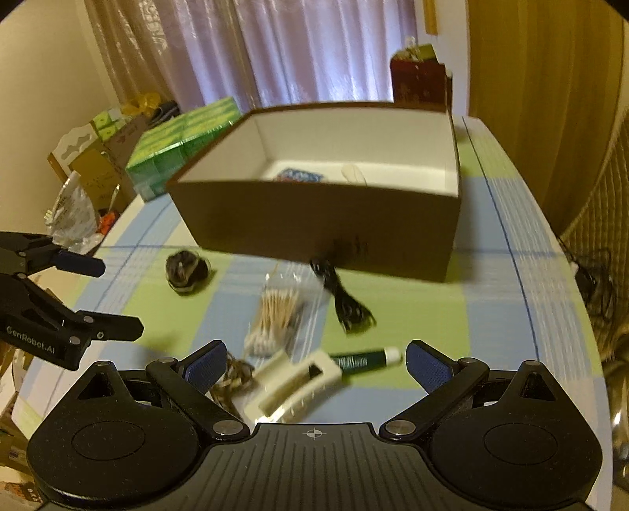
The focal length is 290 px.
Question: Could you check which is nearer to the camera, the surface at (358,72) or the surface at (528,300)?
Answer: It's the surface at (528,300).

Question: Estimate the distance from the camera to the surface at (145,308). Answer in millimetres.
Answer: It's roughly 351 millimeters from the lens.

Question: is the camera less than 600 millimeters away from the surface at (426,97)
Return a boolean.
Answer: True

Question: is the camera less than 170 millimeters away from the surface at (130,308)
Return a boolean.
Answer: False

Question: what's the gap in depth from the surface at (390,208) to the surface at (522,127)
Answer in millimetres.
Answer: Depth difference is 316 millimeters.

